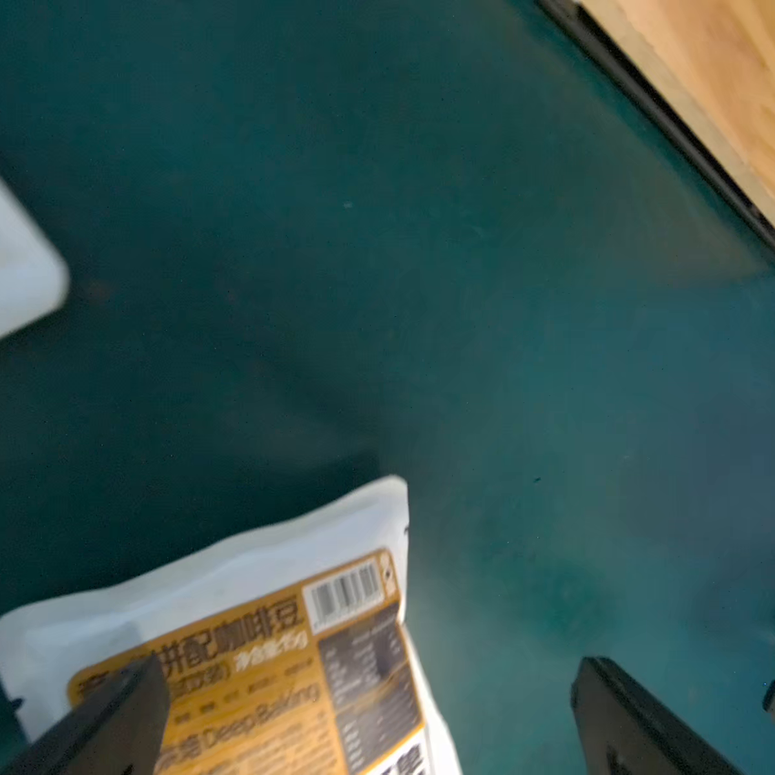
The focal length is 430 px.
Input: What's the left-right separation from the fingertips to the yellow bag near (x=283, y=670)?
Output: 0.9 in to the left
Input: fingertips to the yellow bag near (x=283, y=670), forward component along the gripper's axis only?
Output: Around 0.2 in
